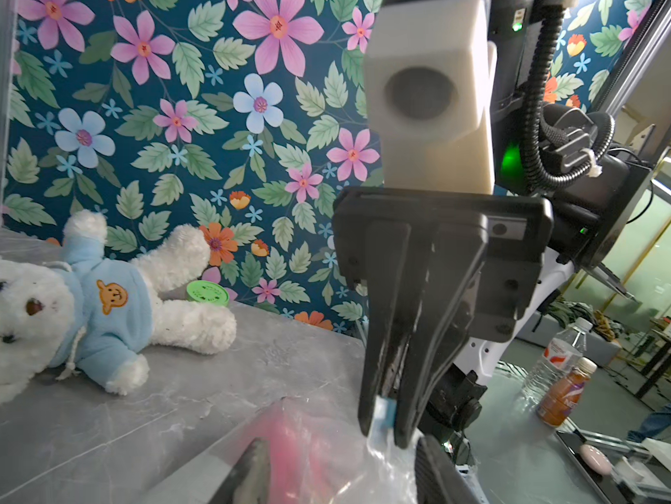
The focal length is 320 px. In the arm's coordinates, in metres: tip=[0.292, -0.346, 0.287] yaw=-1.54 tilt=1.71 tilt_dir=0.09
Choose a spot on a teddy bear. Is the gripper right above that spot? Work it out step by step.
Teddy bear: pixel (1, 319)
Where the gripper would land: below the picture
Offset right in the picture ≈ -0.274 m
Offset up in the picture ≈ 0.195 m
Picture right, in the arm's axes = (cos(yaw), sin(yaw)) = (cos(-1.54), sin(-1.54)) = (0.031, -1.000)
Picture up, in the arm's axes = (-sin(yaw), cos(yaw)) = (1.000, 0.031)
Move = offset right * picture right + offset up * picture up = -0.274 * (0.031, -1.000) + 0.195 * (1.000, 0.031) = (0.187, 0.280) m
New position = tip + move = (0.292, -0.346) + (0.187, 0.280) = (0.479, -0.066) m
Distance to move = sqrt(0.187^2 + 0.280^2) = 0.337 m
Lined up (within 0.02 m)? 0.337 >= 0.02, so no
